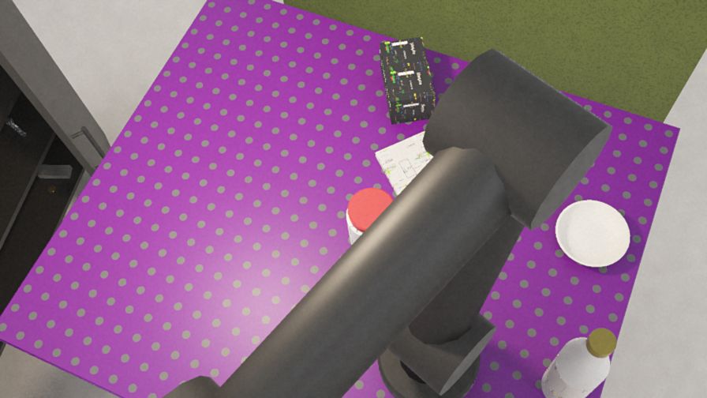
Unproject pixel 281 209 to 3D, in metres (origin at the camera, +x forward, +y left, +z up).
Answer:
(1.184, 0.114, -0.017)

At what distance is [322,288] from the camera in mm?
623

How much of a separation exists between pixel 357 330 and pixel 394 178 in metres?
0.598

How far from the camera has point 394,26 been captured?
5.380ft

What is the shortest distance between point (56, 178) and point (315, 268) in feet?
4.343

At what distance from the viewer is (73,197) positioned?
7.094 ft

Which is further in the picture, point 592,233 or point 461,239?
point 592,233

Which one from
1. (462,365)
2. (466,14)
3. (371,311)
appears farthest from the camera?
(466,14)

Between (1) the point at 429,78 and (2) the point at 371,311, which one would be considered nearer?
(2) the point at 371,311

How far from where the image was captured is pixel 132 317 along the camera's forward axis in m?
1.120

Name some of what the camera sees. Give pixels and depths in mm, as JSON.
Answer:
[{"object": "box", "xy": [406, 80], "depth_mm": 1194}, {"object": "bottle", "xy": [580, 366], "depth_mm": 881}, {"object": "bowl", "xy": [592, 233], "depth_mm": 1130}]

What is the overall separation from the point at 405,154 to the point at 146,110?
454 mm

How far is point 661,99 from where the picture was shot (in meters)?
1.483

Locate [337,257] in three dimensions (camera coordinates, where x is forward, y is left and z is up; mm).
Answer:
(1143, 25, -89)

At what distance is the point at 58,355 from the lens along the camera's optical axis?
1.101 metres

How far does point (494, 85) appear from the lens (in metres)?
0.607

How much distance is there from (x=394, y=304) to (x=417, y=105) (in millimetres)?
641

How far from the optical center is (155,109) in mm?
1283
